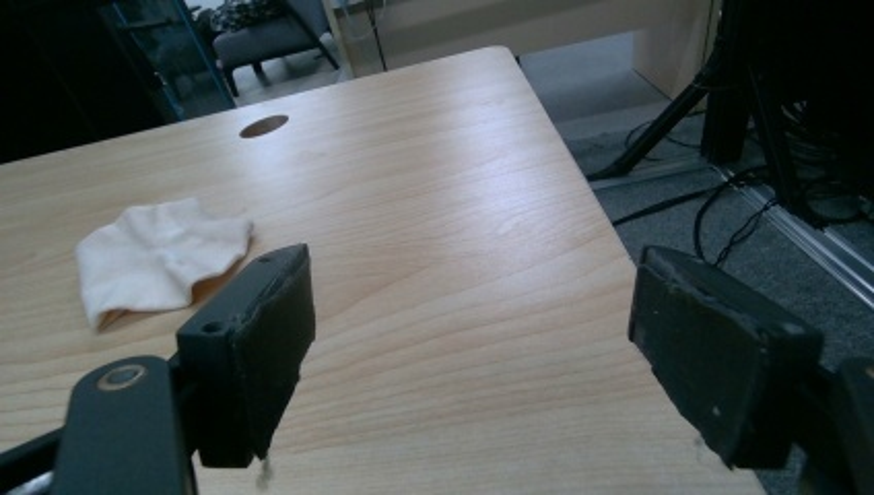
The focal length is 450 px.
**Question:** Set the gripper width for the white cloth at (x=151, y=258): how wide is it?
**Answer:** To grasp the white cloth at (x=151, y=258), the gripper must open about 3.9 inches.

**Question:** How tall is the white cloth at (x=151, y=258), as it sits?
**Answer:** In this pose, the height of the white cloth at (x=151, y=258) is 1.0 inches.

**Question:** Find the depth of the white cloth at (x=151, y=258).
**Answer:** From the lens, the white cloth at (x=151, y=258) is about 10.0 inches away.

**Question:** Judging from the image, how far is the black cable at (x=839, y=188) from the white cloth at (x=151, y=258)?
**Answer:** The distance separating the black cable at (x=839, y=188) and the white cloth at (x=151, y=258) is roughly 57.4 inches.

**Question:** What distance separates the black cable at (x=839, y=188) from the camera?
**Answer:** Looking through the camera, the black cable at (x=839, y=188) is about 43.7 inches away.

